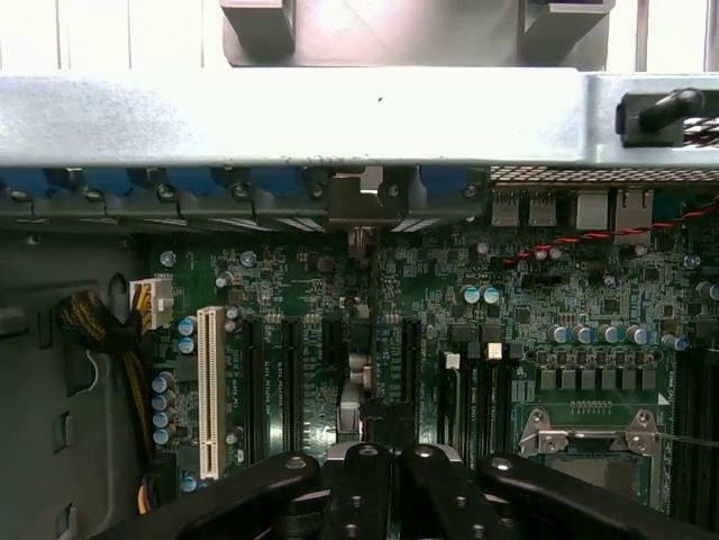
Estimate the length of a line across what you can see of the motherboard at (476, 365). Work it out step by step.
True size ≈ 27.2 cm
Edges: (154, 364), (677, 367)
Apparent size = √((677 − 154)² + (367 − 364)²) = 523 px
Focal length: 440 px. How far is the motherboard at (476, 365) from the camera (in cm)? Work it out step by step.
Depth = focal length × true size / apparent size = 440 × 27.2 / 523 = 22.9 cm
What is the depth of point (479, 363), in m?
0.221
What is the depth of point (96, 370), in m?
0.182
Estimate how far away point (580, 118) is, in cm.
7.7
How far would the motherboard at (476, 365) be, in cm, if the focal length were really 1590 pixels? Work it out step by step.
Depth = focal length × true size / apparent size = 1590 × 27.2 / 523 = 82.7 cm
